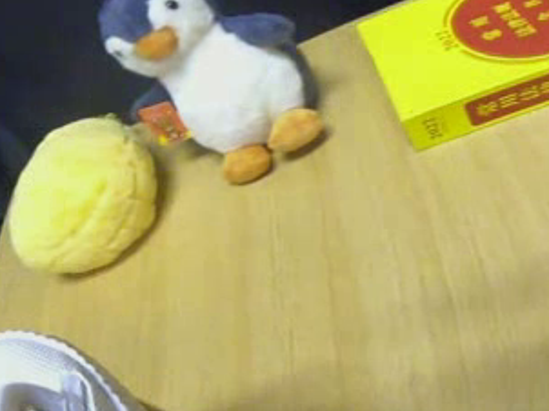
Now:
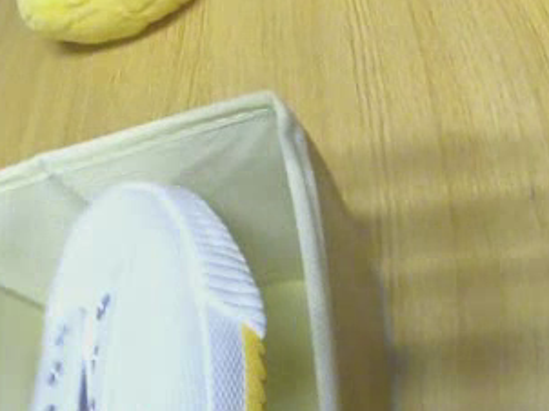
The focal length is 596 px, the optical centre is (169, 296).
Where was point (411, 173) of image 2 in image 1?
[315, 378]
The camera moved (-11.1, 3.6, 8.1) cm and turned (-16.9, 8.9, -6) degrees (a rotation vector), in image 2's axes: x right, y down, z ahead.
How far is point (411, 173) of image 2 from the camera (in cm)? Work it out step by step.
Same point in image 1: (315, 378)
Lens distortion: too large to triangulate
Estimated depth ≈ 33.3 cm
